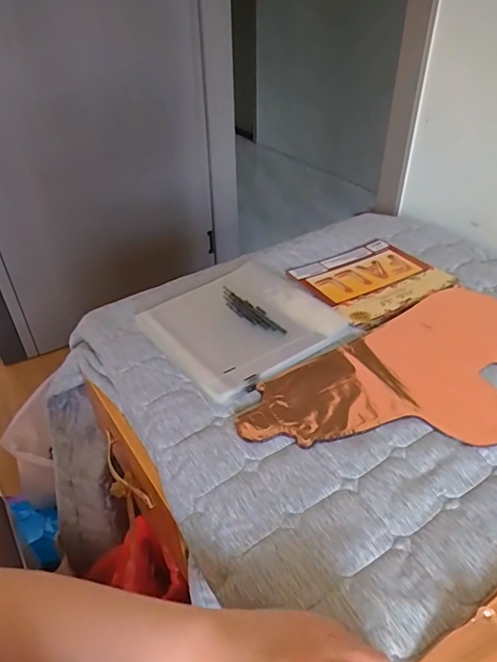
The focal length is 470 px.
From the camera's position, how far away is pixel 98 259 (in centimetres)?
153.1

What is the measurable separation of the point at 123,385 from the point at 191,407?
98 millimetres

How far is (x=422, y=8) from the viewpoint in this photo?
83.1cm

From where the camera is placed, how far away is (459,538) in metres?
0.393

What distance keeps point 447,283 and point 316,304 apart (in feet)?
0.663

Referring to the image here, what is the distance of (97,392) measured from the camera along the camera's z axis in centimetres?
57.4

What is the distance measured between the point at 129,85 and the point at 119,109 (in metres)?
0.081

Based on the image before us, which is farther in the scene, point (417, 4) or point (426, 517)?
point (417, 4)

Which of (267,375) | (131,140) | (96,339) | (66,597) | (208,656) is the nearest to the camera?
(208,656)

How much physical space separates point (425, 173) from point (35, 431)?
1.027m

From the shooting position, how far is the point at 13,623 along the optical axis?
0.348 m

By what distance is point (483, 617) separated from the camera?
1.100 feet

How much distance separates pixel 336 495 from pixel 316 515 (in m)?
0.028

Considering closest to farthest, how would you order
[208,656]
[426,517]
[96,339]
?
[208,656] < [426,517] < [96,339]

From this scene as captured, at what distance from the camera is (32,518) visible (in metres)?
1.128

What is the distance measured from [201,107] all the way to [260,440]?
1651mm

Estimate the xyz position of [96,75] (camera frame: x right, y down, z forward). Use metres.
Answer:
(-0.223, -0.375, 0.694)

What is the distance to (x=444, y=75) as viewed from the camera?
89.7cm

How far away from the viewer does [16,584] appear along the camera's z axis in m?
0.372

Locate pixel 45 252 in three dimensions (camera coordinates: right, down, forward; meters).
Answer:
(-0.619, -0.239, 1.446)

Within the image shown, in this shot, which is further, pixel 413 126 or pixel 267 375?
pixel 413 126

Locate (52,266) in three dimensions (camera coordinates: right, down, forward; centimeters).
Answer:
(-62.0, -20.4, 149.9)

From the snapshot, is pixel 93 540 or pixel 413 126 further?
pixel 413 126
